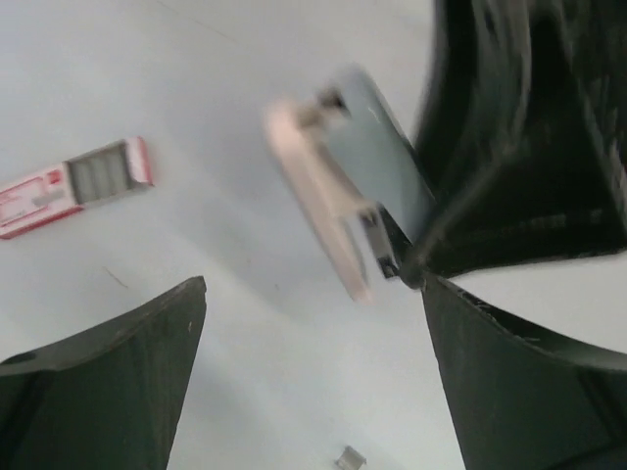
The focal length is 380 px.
The depth of pixel x=520, y=350 is 85 mm.
The depth at pixel x=193, y=87 is 311 mm.
From the viewpoint of this photo, pixel x=25, y=444 is 61 mm away.
In the comparison between pixel x=444, y=186 and pixel x=201, y=405, the closer to the camera is pixel x=444, y=186.
Depth-wise, pixel x=151, y=221 exceeds pixel x=167, y=368 by 185 mm.
Straight-line distance, pixel x=151, y=221 to pixel x=444, y=186: 239 mm.
